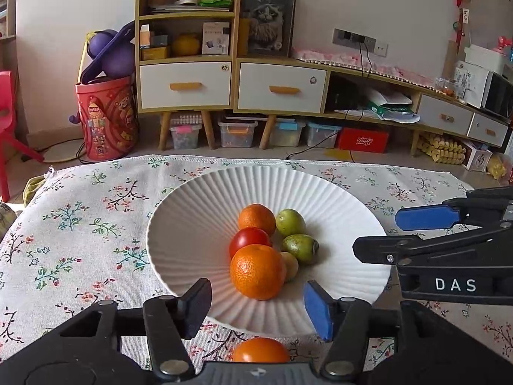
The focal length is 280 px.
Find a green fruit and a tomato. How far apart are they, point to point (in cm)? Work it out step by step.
Green fruit: at (302, 246), depth ≈ 23.5 cm
Tomato: at (248, 236), depth ≈ 22.7 cm
Gap in the image plane ≈ 4.7 cm
Depth gap = 23.5 - 22.7 = 0.8 cm
Total distance = √(gap in the image plane² + depth gap²) = √(4.7² + 0.8²) = 4.8 cm
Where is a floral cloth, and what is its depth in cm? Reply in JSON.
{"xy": [75, 250], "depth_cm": 23.5}
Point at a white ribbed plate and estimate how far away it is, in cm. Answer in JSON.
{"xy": [191, 227], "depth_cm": 24.8}
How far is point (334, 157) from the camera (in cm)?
123.6
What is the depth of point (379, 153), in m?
1.33
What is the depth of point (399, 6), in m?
1.03
